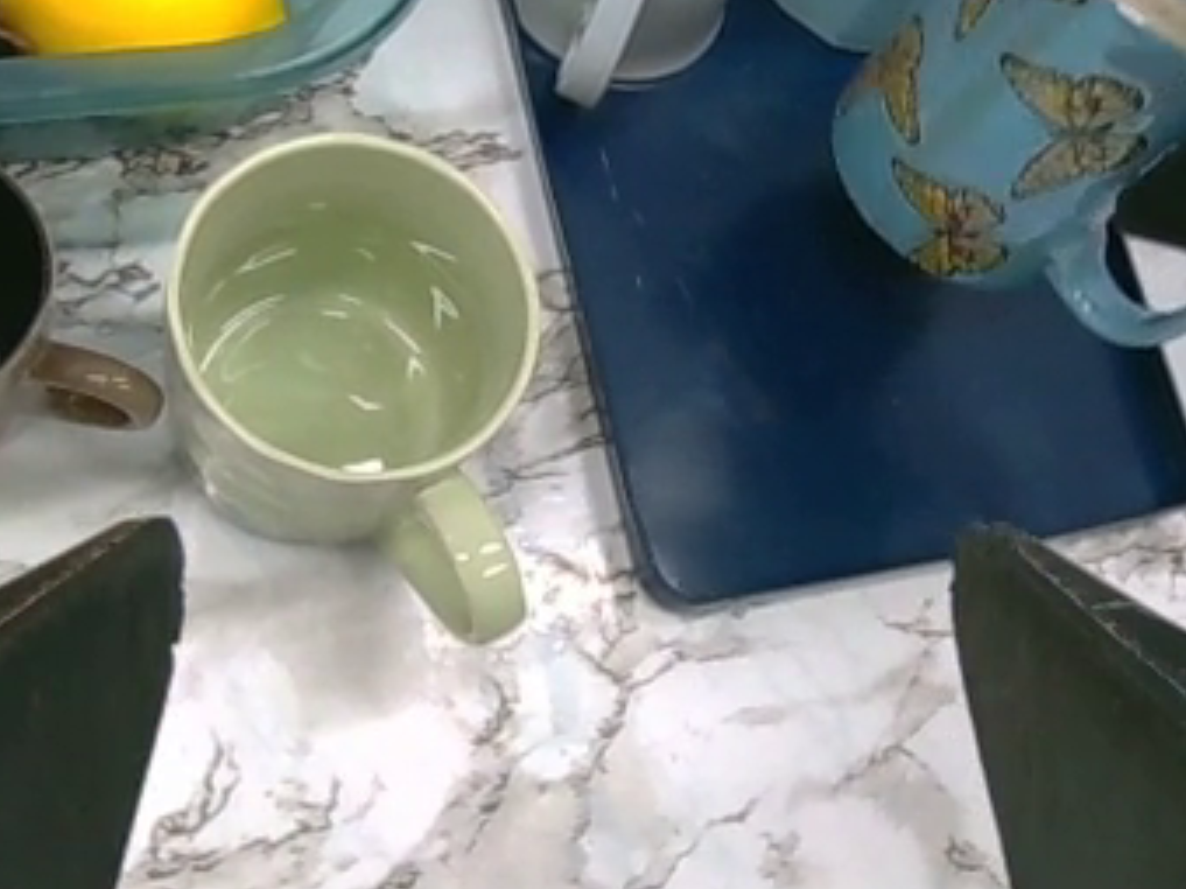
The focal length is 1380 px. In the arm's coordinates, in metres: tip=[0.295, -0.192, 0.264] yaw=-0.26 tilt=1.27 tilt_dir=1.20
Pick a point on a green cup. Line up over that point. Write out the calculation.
Green cup: at (351, 316)
Where the gripper would land: (294, 780)
Gap right in the image ≈ 0.006 m
Gap up in the image ≈ 0.133 m
Image right, in the arm's axes = (cos(yaw), sin(yaw)) = (cos(-0.26), sin(-0.26)) = (0.966, -0.257)
Image up, in the arm's axes = (-sin(yaw), cos(yaw)) = (0.257, 0.966)
Move = gap right · image right + gap up · image up = 0.006 · (0.966, -0.257) + 0.133 · (0.257, 0.966) = (0.040, 0.127) m
Target = tip + move = (0.295, -0.192) + (0.040, 0.127) = (0.335, -0.065) m
Distance to move = √(0.040² + 0.127²) = 0.133 m
Already lined up (within 0.02 m)? 0.133 ≥ 0.02, so no
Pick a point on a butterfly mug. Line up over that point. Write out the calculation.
Butterfly mug: at (1033, 68)
Where the gripper would land: (294, 780)
Gap right in the image ≈ 0.164 m
Gap up in the image ≈ 0.174 m
Image right, in the arm's axes = (cos(yaw), sin(yaw)) = (cos(-0.26), sin(-0.26)) = (0.966, -0.257)
Image up, in the arm's axes = (-sin(yaw), cos(yaw)) = (0.257, 0.966)
Move = gap right · image right + gap up · image up = 0.164 · (0.966, -0.257) + 0.174 · (0.257, 0.966) = (0.203, 0.126) m
Target = tip + move = (0.295, -0.192) + (0.203, 0.126) = (0.498, -0.066) m
Distance to move = √(0.203² + 0.126²) = 0.239 m
Already lined up (within 0.02 m)? 0.239 ≥ 0.02, so no
